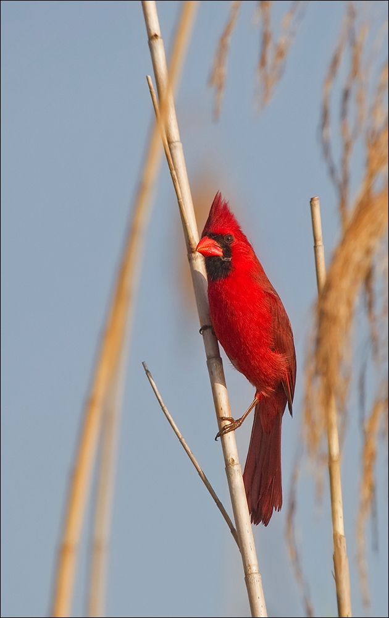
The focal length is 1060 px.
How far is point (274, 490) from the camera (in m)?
0.63
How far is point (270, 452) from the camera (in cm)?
67.7
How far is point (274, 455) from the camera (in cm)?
67.3
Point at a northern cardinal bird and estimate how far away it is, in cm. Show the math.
Position in the image: (251, 348)
Endpoints: (219, 193), (278, 509)
Span in pixels = √((278 - 219)² + (509 - 193)²) = 321 px
Real span ≈ 20.5 cm
Distance from the camera = focal length × real span / span in pixels = 1060 × 20.5 / 321 = 67.7 cm
